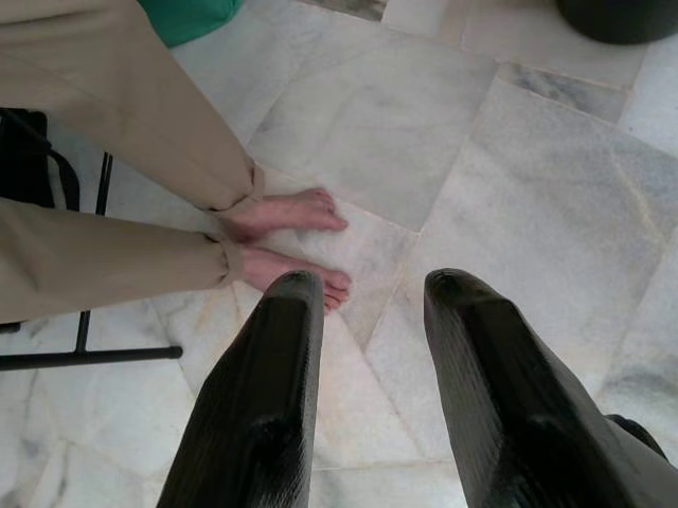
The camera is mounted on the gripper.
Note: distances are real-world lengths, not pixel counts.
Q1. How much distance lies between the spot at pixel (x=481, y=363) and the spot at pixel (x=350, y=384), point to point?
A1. 64 cm

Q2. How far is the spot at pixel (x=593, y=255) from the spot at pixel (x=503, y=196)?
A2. 15 cm

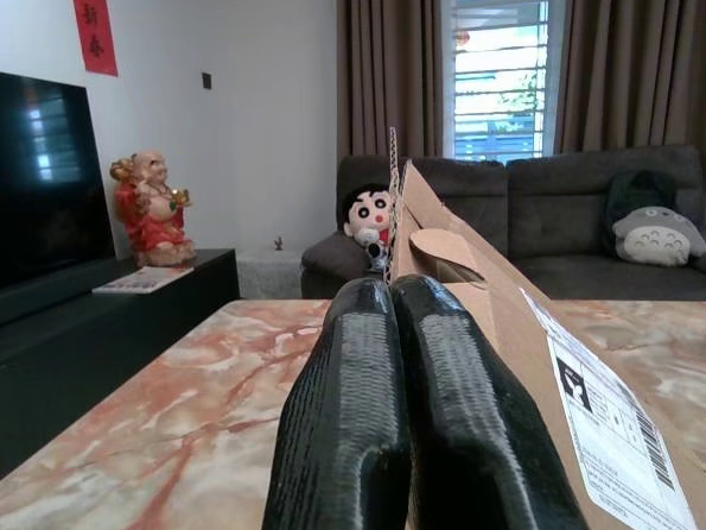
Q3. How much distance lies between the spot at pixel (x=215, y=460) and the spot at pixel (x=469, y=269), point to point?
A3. 31 cm

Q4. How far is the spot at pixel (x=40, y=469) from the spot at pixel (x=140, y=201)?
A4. 146 cm

